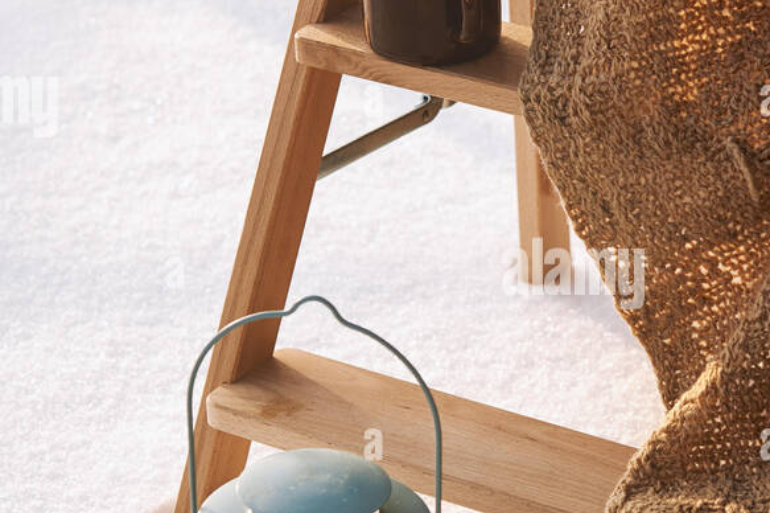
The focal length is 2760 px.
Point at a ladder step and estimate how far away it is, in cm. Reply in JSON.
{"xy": [402, 415], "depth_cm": 149.7}
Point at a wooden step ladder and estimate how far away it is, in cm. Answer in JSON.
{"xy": [333, 46], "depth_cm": 142.0}
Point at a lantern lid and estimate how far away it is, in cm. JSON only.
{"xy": [312, 509], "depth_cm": 126.7}
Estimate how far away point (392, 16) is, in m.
1.39
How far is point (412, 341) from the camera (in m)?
1.70
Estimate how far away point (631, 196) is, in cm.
138.1
